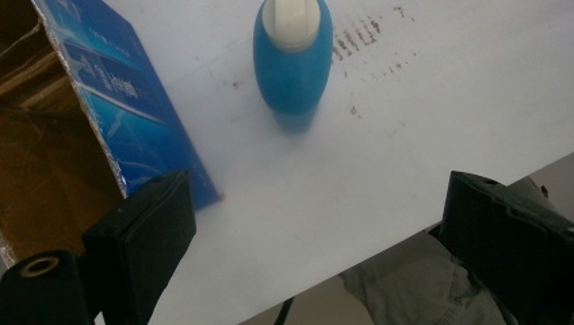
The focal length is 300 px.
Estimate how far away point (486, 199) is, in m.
0.075
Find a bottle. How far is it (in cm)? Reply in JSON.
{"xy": [293, 64], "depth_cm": 17.6}
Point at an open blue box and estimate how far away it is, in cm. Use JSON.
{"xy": [121, 100], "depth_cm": 23.6}
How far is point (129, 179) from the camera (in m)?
0.196
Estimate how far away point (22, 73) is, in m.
0.229
